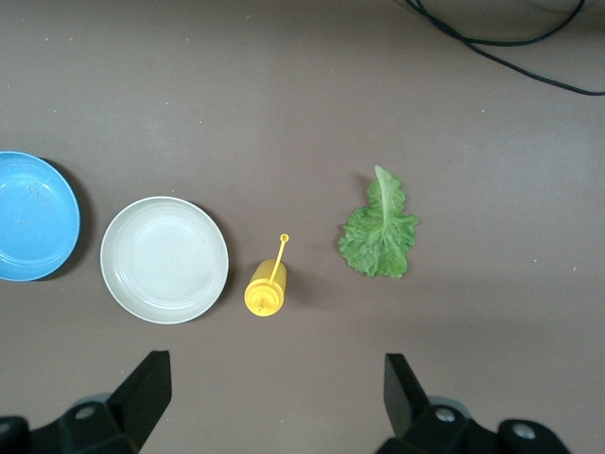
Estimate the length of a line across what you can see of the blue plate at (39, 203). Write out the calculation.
True size ≈ 18.2 cm
Edges: (40, 159), (40, 277)
Size in pixels = 277 - 159 = 118 px
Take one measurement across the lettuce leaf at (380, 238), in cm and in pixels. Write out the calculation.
True size ≈ 13.6 cm
Edges: (362, 272), (404, 194)
Size in pixels = sqrt((404 - 362)^2 + (272 - 194)^2) = 89 px
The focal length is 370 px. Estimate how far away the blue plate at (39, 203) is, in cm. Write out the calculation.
Depth = focal length * true size / size in pixels = 370 * 18.2 / 118 = 57.1 cm
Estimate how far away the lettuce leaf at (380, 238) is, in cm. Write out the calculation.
Depth = focal length * true size / size in pixels = 370 * 13.6 / 89 = 56.5 cm
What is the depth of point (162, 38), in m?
0.55
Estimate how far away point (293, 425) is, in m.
0.61
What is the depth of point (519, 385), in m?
0.60
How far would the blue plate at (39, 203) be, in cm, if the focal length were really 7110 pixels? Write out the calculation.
Depth = focal length * true size / size in pixels = 7110 * 18.2 / 118 = 1096.6 cm
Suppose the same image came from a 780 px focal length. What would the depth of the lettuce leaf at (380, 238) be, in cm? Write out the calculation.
Depth = focal length * true size / size in pixels = 780 * 13.6 / 89 = 119.2 cm
